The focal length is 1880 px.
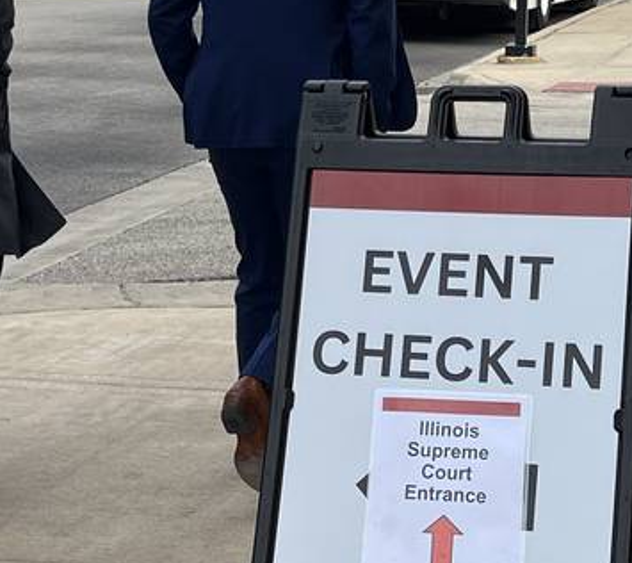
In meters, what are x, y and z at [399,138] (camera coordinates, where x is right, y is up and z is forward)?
(0.18, 0.30, 3.96)

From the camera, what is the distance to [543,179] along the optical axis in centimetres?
385

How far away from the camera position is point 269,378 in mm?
4906

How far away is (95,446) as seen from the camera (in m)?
5.66

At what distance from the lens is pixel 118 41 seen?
22881 millimetres

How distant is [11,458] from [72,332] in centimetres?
179

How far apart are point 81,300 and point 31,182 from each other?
3.01 metres

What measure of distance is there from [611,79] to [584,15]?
1012 centimetres

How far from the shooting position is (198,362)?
673cm

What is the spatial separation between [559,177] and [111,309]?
4205 millimetres

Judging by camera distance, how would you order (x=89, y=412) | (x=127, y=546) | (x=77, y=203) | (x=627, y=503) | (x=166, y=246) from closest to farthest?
(x=627, y=503)
(x=127, y=546)
(x=89, y=412)
(x=166, y=246)
(x=77, y=203)

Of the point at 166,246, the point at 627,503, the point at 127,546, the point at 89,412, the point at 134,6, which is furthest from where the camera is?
the point at 134,6

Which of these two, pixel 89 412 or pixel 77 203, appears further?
pixel 77 203

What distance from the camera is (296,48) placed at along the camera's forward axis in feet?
16.1

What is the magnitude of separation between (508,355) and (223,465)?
1.79m

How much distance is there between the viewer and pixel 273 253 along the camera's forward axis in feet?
16.8

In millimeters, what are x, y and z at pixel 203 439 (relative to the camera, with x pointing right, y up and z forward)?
(-340, -476, 5732)

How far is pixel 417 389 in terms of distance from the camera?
383 cm

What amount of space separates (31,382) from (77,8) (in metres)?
23.6

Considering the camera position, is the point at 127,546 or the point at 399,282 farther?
the point at 127,546

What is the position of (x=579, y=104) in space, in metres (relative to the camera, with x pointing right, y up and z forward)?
(2.27, 1.53, 16.22)

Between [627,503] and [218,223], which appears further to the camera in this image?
[218,223]

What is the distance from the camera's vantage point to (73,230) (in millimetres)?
10046
